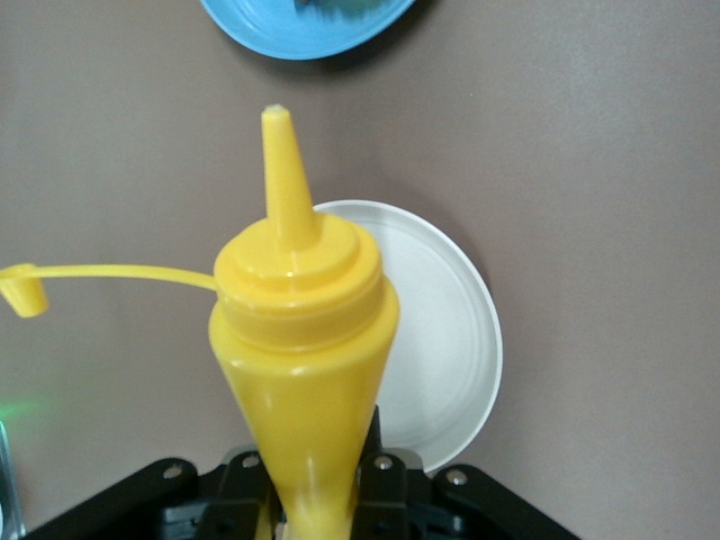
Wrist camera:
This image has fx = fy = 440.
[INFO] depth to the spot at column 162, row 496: 10 centimetres
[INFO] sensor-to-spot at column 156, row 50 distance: 34 centimetres
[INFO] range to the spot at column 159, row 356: 40 centimetres
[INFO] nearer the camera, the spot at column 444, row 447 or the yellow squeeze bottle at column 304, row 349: the yellow squeeze bottle at column 304, row 349
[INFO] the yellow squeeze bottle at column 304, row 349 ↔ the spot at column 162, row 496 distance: 5 centimetres
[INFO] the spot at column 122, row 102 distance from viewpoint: 36 centimetres
